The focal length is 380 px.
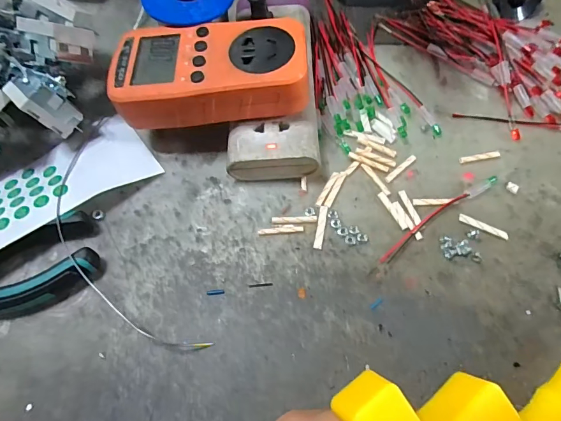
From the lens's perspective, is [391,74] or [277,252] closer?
[277,252]

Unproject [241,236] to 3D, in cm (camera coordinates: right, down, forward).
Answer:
(-2.6, 1.8, 25.7)

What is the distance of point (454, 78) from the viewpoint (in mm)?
320

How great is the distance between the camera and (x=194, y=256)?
250 mm

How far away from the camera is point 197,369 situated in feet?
0.722

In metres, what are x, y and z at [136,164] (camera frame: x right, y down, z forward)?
(-0.104, -0.033, 0.278)

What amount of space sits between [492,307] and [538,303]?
2.8cm

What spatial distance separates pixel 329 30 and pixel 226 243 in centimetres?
21.5

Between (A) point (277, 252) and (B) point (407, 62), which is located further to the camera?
(B) point (407, 62)

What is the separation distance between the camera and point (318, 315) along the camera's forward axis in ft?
0.764

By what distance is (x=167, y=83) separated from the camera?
9.42 inches

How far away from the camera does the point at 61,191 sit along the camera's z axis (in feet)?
0.834

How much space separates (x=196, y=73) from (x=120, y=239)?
0.391 ft

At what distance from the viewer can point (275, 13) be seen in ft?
1.032

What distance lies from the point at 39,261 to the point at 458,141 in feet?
1.003

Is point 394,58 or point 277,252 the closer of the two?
point 277,252

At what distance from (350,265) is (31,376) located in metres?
0.198

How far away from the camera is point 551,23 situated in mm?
346

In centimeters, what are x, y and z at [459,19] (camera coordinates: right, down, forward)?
(15.5, -16.5, 33.2)

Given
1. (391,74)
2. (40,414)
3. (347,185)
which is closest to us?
(40,414)

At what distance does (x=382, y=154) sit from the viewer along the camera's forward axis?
28.2 cm

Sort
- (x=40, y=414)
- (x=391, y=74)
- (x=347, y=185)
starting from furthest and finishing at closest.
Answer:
(x=391, y=74), (x=347, y=185), (x=40, y=414)

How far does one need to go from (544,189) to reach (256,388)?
0.237 metres
